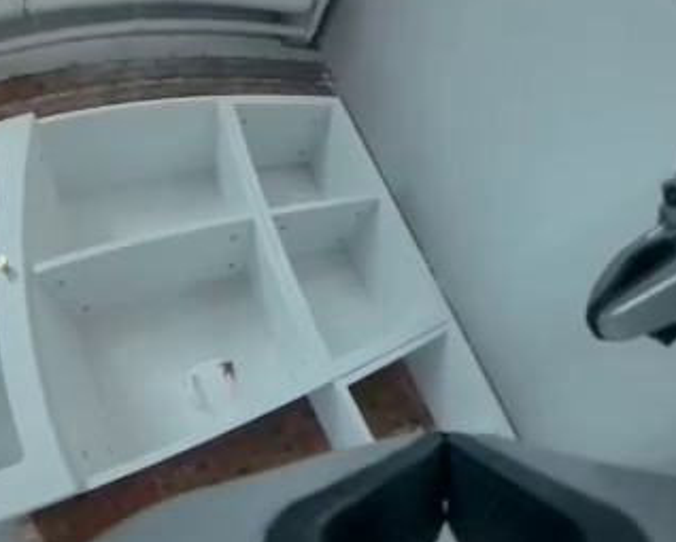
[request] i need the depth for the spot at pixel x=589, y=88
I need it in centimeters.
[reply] 53.2
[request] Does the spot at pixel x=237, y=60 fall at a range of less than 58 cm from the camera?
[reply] no
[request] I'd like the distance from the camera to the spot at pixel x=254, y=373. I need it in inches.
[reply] 29.1
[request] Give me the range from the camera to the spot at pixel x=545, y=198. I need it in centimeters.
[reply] 70.3
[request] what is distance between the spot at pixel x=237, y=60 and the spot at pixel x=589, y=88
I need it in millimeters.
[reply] 1317
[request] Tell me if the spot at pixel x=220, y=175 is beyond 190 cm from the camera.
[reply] no
